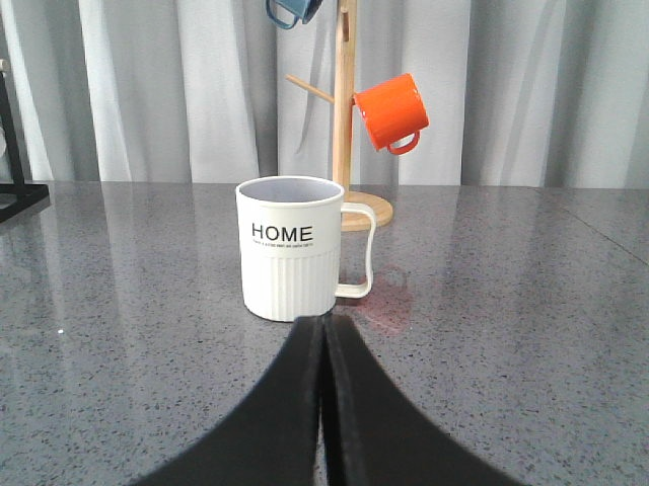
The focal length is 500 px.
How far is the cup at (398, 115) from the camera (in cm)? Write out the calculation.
Real size: about 6.8 cm
Opposite edges: (366, 129), (423, 105)
Size in pixels = sqrt((423 - 366)^2 + (129 - 105)^2) = 62 px
Distance from the camera = focal length * real size / size in pixels = 500 * 6.8 / 62 = 54.8 cm
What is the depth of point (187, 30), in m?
0.694
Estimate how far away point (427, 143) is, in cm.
73.3
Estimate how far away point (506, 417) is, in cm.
28.6
